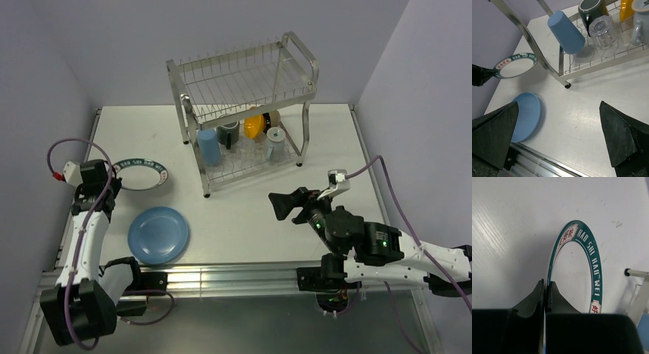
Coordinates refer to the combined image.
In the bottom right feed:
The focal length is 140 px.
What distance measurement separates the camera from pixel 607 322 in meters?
0.032

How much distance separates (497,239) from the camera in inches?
9.08

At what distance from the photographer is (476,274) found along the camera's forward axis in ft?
0.718

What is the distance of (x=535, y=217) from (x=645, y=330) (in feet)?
1.106

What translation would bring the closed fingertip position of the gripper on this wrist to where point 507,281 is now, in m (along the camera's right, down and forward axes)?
(-0.079, 0.009, 0.096)

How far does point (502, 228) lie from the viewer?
0.765ft

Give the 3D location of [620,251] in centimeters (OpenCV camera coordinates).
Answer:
(16.4, -3.9, 39.9)

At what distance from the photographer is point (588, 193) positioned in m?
0.323

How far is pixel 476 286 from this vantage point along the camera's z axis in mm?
220

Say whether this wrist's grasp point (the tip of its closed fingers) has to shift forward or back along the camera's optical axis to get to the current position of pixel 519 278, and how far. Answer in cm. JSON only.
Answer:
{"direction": "forward", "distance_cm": 10.7}

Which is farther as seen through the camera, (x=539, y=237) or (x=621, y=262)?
(x=621, y=262)

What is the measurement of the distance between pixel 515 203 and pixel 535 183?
0.054 metres

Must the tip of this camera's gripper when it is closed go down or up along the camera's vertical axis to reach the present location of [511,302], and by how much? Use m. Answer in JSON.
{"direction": "down", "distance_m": 0.047}

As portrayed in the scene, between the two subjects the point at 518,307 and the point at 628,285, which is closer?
the point at 518,307

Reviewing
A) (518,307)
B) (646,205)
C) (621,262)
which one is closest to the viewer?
(518,307)

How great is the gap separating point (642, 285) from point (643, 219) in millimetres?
205

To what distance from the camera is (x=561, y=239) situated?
0.173 meters

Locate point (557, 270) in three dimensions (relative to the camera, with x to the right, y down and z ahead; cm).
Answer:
(-0.6, 1.0, 29.1)

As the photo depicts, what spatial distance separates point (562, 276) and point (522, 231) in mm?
119

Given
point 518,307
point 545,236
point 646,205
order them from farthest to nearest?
point 646,205 → point 545,236 → point 518,307

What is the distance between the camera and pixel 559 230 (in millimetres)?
292

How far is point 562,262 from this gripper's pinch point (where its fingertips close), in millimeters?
149

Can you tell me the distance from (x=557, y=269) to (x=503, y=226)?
0.127m

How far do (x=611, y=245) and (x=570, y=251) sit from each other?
0.137m

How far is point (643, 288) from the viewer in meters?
0.375

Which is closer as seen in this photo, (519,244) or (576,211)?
(519,244)

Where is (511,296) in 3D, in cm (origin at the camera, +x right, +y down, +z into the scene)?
(-8.7, 5.5, 25.0)
